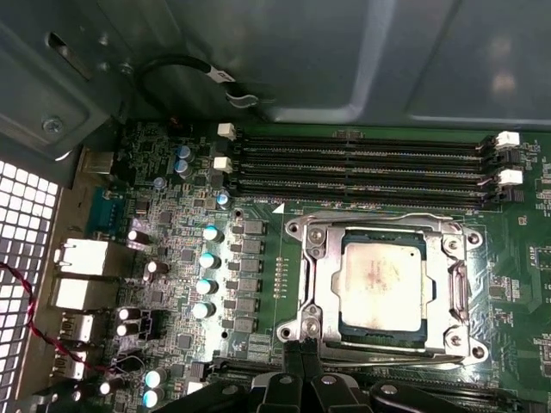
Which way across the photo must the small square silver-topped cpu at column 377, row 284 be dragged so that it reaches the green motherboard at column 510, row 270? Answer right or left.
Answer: Right.
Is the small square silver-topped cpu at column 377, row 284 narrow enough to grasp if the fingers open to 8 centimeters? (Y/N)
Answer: Y.
